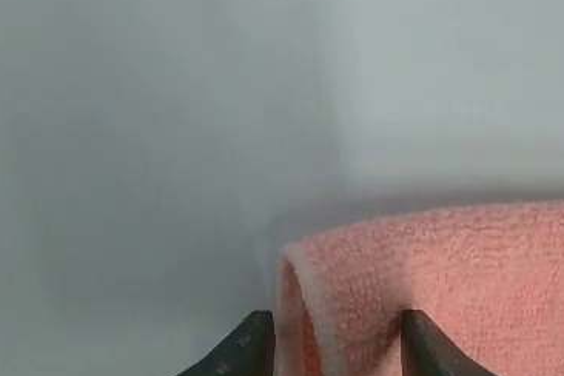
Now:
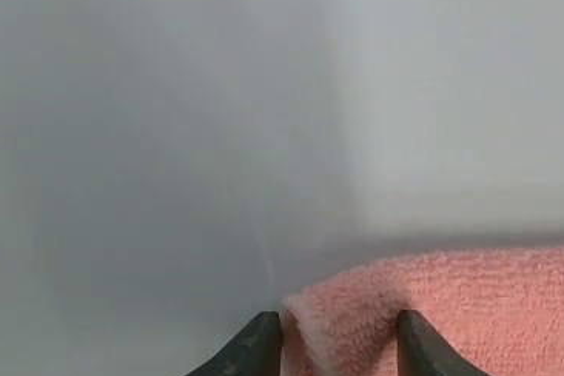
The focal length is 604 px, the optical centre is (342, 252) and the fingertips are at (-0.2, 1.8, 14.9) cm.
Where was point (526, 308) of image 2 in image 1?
[529, 261]
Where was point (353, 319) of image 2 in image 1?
[352, 267]
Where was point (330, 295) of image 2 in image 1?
[329, 244]
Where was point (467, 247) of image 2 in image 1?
[468, 202]
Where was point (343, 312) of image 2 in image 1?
[342, 260]
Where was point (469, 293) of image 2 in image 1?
[477, 244]
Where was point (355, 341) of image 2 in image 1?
[353, 291]
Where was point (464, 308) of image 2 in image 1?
[474, 261]
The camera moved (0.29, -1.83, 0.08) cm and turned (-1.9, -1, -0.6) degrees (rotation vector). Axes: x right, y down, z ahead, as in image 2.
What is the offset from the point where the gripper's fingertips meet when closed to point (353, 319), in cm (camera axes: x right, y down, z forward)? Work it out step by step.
Same point in image 1: (352, 267)
Lens distortion: small
Without the rotation = (352, 267) rotated by (1.9, 1, 0.6) degrees = (362, 247)
Shift in y = 247 - 319 = -72 px
Pixels from centre = 247 - 252 = -5 px
Depth = (focal length * move down - pixels from centre * move ahead) / shift = (604 * (-1.83) - (-5) * 0.08) / (-72) = (-1105.32 - (-0.4)) / (-72) = -1104.92 / (-72) = 15.3 cm
Right of the camera = (x - centre x) * depth / focal length = (353 - 342) * 15.3 / 604 = 0.3 cm
Down from the camera = (y - centre y) * depth / focal length = (319 - 252) * 15.3 / 604 = 1.7 cm
From the fingertips = (right, down, depth) - fingertips = (0.3, 1.7, 15.3) - (-0.2, 1.8, 14.9) = (0.5, -0.1, 0.4) cm
Between the fingers? yes
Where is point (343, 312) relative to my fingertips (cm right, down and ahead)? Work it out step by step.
Same point in image 1: (342, 260)
Lens distortion: small
Without the rotation = (342, 260) rotated by (1.9, 1, 0.6) degrees = (353, 240)
Shift in y = 240 - 312 = -72 px
Pixels from centre = 240 - 252 = -12 px
Depth = (focal length * move down - pixels from centre * move ahead) / shift = (604 * (-1.83) - (-12) * 0.08) / (-72) = (-1105.32 - (-0.96)) / (-72) = -1104.36 / (-72) = 15.3 cm
Right of the camera = (x - centre x) * depth / focal length = (343 - 342) * 15.3 / 604 = 0.0 cm
Down from the camera = (y - centre y) * depth / focal length = (312 - 252) * 15.3 / 604 = 1.5 cm
From the fingertips = (right, down, depth) - fingertips = (0.0, 1.5, 15.3) - (-0.2, 1.8, 14.9) = (0.2, -0.3, 0.4) cm
Between the fingers? yes
